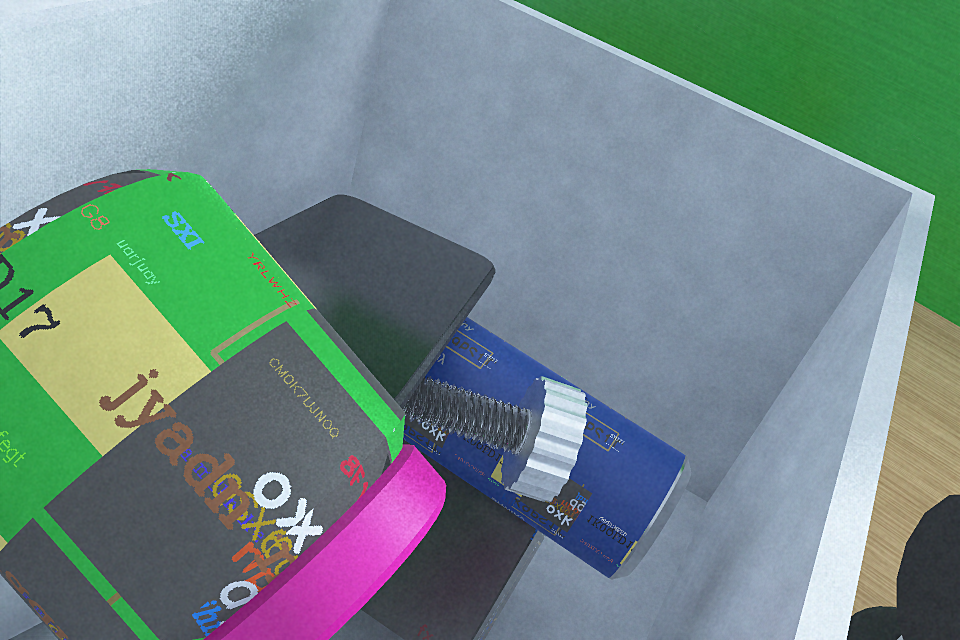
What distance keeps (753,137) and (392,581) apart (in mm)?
260

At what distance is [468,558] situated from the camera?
0.342 metres

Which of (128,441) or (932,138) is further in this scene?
(932,138)

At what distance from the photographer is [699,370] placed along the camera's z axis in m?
0.482

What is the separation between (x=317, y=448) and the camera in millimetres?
162

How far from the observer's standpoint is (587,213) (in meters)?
0.472

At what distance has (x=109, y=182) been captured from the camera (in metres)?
0.167

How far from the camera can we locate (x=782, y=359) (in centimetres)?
45.5

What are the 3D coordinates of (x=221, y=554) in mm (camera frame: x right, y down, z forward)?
(-45, 41, 151)

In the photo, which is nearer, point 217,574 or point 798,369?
point 217,574

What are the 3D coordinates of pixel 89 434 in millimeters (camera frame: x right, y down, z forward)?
(-67, 20, 150)

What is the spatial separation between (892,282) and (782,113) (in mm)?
558

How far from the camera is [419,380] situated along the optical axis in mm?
258

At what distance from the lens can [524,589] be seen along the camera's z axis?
0.433 metres

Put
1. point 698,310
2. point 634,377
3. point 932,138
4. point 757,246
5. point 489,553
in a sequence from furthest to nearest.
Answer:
point 932,138 > point 634,377 > point 698,310 > point 757,246 > point 489,553

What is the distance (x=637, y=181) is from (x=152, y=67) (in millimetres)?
238

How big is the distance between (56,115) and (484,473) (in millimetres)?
200

